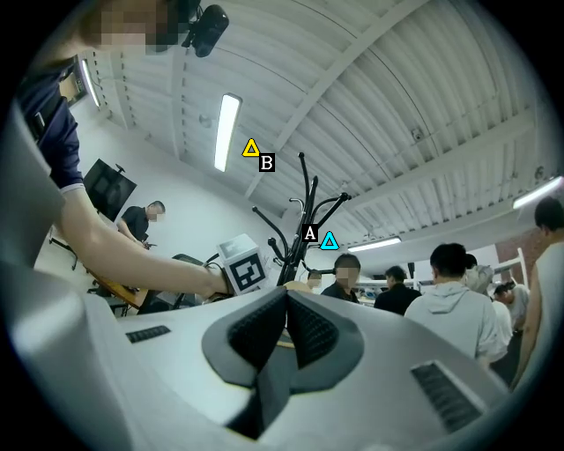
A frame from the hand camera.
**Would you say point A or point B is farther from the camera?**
point A

